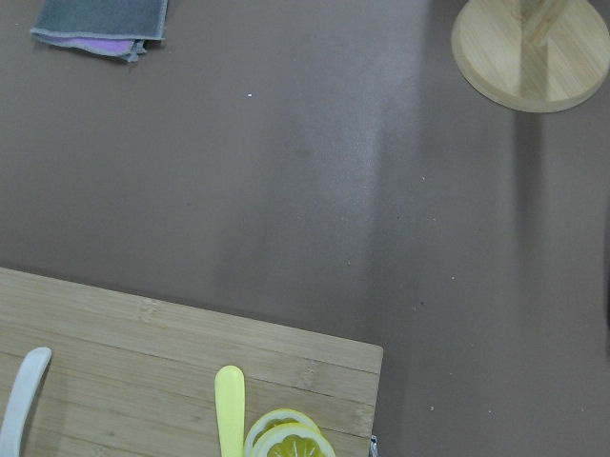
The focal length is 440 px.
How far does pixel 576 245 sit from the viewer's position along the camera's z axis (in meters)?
0.369

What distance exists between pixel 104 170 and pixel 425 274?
301 mm

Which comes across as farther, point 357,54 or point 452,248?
point 357,54

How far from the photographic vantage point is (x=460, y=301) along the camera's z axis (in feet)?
1.174

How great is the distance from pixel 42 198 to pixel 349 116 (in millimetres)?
290

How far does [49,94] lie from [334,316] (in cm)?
35.0

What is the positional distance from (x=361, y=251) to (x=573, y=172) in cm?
20.2

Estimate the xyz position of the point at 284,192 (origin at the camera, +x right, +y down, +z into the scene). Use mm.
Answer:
(-19, -31, 392)

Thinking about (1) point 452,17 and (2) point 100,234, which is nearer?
(2) point 100,234

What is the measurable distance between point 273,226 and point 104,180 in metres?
0.162

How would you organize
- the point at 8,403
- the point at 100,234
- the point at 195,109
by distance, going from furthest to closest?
the point at 195,109, the point at 100,234, the point at 8,403

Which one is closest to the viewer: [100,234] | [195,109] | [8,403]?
[8,403]

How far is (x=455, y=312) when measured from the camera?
13.98 inches

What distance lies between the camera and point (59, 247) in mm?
383

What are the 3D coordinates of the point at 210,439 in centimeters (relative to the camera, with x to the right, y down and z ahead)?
(-6.9, 15.3, 31.6)

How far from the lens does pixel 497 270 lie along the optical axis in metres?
0.364

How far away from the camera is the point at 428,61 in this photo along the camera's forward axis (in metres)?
0.430

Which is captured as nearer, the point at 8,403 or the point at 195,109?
the point at 8,403

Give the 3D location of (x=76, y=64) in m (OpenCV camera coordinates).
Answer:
(-0.231, -0.164, 0.443)

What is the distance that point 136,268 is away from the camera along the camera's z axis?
1.230 ft

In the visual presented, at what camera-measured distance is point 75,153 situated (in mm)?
411

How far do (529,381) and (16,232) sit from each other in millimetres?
445

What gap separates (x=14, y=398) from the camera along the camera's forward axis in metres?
0.313
